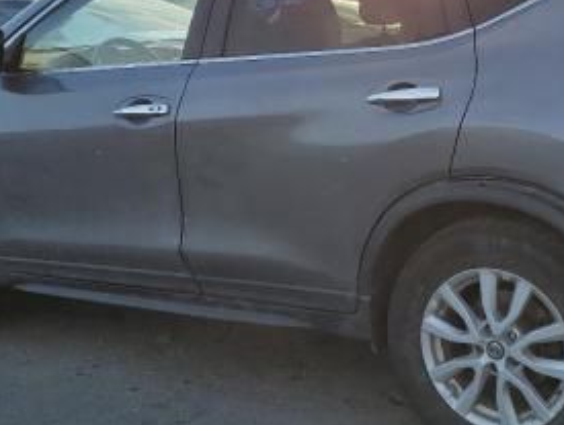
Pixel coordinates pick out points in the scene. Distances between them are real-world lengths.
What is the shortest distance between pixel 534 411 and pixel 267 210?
3.74 ft

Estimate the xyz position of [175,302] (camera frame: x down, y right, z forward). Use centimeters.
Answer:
(34, -40, 444)

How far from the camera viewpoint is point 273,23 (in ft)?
13.3

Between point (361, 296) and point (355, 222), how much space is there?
26 centimetres

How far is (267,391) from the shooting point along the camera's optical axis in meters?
4.51

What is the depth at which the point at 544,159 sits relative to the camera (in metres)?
3.34

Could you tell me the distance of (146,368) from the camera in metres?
4.85

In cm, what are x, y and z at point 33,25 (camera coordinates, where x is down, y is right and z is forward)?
(-76, -101, 475)

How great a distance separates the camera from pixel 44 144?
182 inches

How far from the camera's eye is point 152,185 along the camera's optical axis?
4315 mm

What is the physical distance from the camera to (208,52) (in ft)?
13.7

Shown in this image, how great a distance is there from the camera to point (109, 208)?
4484mm

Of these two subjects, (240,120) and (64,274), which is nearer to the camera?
(240,120)

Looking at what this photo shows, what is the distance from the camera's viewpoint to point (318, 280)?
12.9 ft

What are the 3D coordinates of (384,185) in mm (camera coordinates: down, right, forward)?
(-86, 330, 3666)

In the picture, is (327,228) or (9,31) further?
(9,31)

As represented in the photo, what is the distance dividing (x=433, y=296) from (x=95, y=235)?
1.51 metres

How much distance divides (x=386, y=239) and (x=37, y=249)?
1.71 meters

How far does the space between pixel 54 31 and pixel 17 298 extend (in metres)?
1.74

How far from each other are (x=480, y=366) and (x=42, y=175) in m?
2.01

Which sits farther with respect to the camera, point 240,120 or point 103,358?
point 103,358
